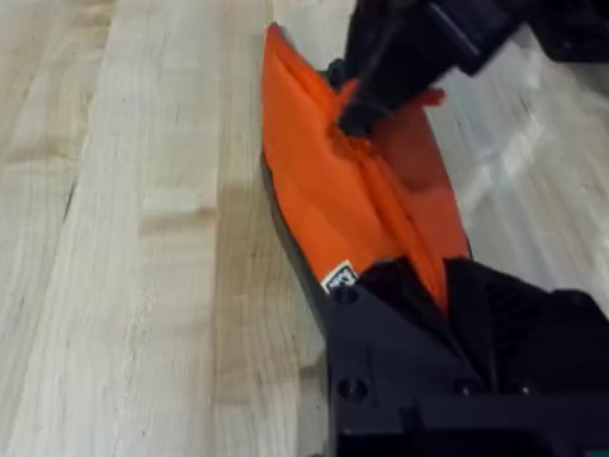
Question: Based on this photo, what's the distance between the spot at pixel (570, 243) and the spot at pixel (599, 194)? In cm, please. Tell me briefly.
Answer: Straight line: 5.5 cm.

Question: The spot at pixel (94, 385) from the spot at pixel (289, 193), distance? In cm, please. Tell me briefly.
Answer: About 13.7 cm apart.

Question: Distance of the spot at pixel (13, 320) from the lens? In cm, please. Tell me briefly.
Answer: Roughly 25.1 cm.

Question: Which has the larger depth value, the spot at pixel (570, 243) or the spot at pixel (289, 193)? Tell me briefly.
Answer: The spot at pixel (570, 243), by depth.

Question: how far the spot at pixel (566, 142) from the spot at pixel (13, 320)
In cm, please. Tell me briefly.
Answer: ~38.8 cm

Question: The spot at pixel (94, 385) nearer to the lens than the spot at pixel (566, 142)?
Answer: Yes.

